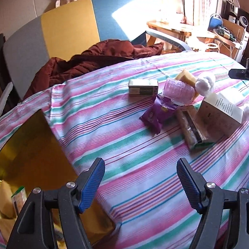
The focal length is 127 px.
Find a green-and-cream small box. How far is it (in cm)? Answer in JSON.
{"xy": [143, 87], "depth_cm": 29.2}
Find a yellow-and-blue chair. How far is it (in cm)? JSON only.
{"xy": [71, 29], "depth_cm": 56.9}
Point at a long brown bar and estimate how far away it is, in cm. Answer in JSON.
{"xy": [190, 128], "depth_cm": 22.8}
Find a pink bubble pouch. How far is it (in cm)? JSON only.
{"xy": [179, 90], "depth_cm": 24.1}
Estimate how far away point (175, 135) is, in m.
0.242
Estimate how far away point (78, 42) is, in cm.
65.8
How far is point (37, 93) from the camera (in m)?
0.384
